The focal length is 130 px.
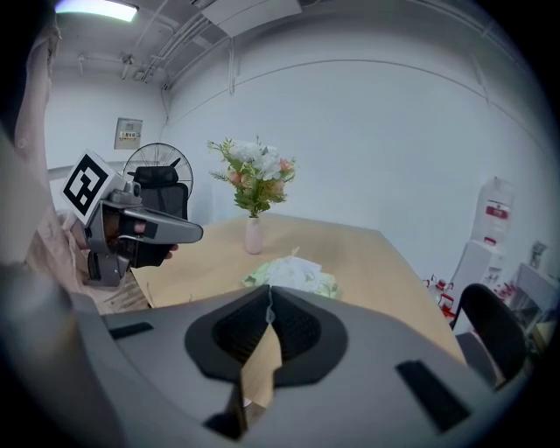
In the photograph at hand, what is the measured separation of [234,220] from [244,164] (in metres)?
0.621

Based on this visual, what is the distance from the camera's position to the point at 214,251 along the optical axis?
43.3cm

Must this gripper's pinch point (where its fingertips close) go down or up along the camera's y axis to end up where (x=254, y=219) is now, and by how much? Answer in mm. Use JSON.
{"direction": "up", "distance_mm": 66}

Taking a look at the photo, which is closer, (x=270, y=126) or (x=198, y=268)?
(x=198, y=268)

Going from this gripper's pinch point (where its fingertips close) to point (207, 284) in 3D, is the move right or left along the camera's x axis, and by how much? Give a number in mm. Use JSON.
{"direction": "left", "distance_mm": 152}

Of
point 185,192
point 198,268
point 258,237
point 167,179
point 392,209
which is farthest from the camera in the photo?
point 185,192

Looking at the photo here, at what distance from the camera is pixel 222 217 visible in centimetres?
146.1

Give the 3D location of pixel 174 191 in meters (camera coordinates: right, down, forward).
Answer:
(-0.834, -0.266, 0.928)

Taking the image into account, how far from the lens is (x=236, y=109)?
1.054m

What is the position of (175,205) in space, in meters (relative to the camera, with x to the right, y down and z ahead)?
(-0.825, -0.150, 0.941)

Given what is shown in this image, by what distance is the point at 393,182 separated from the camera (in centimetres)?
68.0

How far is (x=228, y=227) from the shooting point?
2.310 ft

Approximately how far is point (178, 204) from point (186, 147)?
1166 millimetres

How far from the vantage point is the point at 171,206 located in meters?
0.921

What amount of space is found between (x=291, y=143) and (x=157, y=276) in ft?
3.565

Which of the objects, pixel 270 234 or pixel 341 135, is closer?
pixel 270 234

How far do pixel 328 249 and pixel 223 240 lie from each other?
42.8 cm

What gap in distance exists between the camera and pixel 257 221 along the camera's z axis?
0.414 m

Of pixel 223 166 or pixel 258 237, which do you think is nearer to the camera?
pixel 258 237

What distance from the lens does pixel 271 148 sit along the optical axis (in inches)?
11.48

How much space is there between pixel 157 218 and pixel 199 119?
1963 mm

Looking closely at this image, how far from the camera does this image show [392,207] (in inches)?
28.19

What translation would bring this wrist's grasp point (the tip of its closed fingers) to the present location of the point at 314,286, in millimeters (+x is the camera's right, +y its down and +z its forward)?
(77, 60, 110)

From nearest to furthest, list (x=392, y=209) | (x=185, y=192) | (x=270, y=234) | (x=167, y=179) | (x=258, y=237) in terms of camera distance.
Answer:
(x=258, y=237) < (x=270, y=234) < (x=392, y=209) < (x=167, y=179) < (x=185, y=192)

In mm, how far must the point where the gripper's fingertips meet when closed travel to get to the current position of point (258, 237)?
321

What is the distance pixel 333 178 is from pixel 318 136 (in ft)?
1.074

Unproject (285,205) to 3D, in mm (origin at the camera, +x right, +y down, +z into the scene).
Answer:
(85, -147, 1064)
